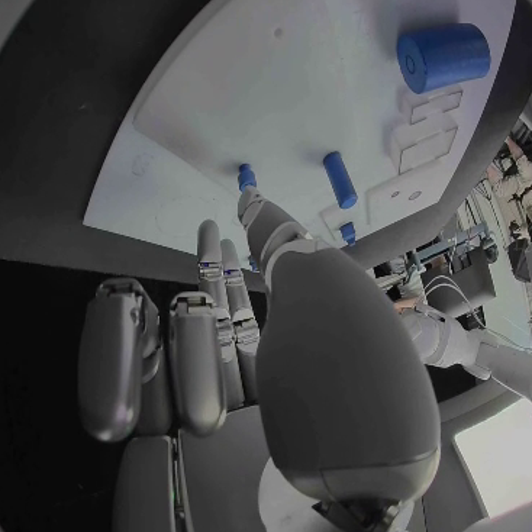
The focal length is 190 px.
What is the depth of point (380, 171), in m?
0.20
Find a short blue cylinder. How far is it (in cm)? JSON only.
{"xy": [339, 177], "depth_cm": 14.2}
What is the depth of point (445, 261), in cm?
116.3
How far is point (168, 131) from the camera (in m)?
0.09
